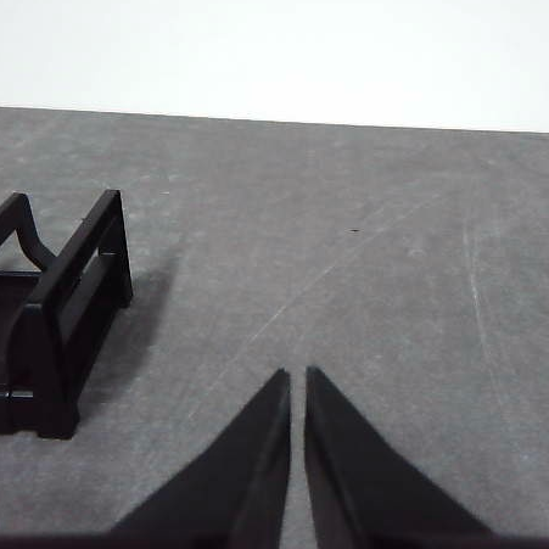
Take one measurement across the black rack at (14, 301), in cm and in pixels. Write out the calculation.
Real span ~ 13.1 cm
Opposite edges: (14, 194), (14, 431)
Span in pixels = 431 - 194 = 237 px
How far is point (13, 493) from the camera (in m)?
0.238
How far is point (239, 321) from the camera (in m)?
0.348
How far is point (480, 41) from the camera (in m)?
0.661
